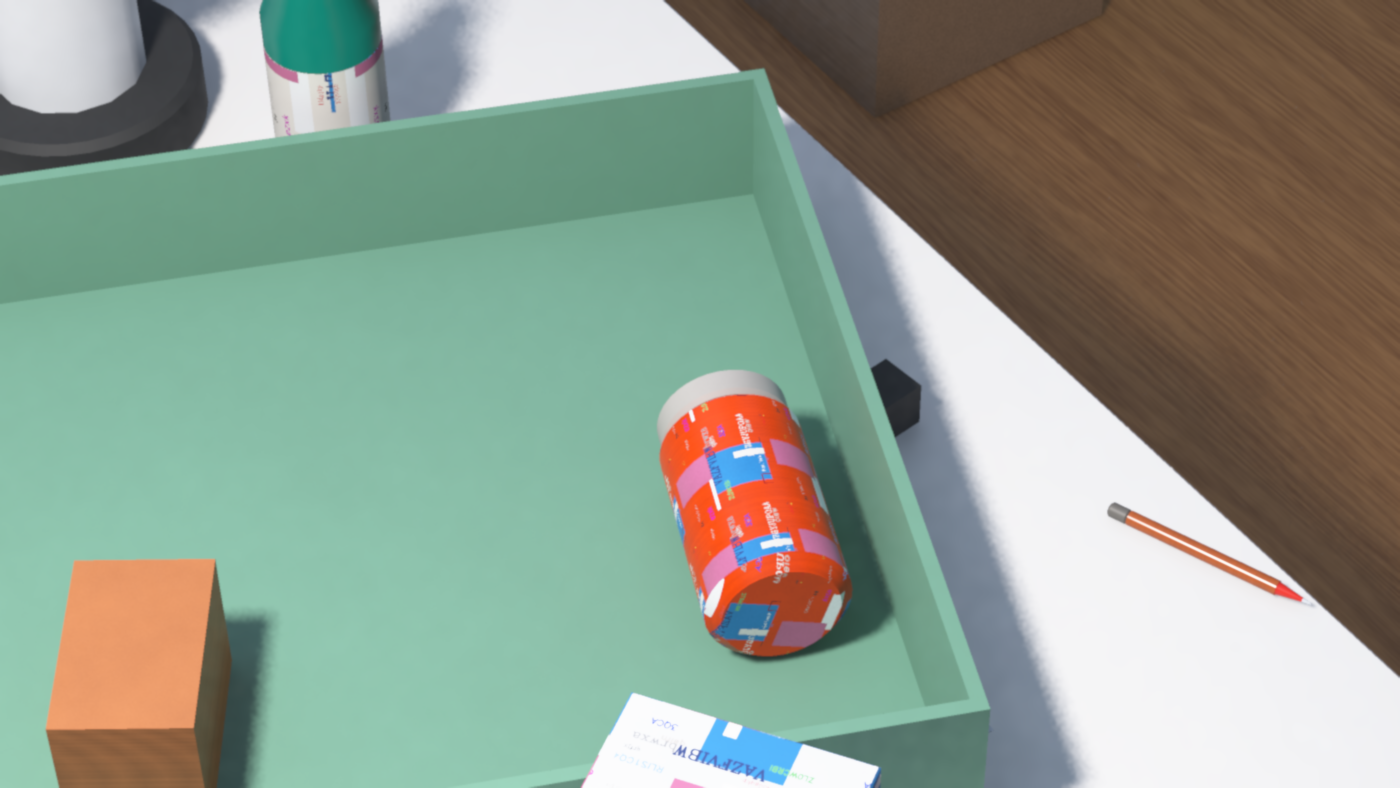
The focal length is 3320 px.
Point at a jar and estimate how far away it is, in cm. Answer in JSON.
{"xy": [751, 515], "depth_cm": 137.3}
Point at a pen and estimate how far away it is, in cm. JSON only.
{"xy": [1202, 552], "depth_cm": 143.7}
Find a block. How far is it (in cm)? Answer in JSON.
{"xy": [140, 676], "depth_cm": 131.3}
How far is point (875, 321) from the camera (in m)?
1.55
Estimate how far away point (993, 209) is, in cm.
254.4
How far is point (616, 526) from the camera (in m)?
1.46
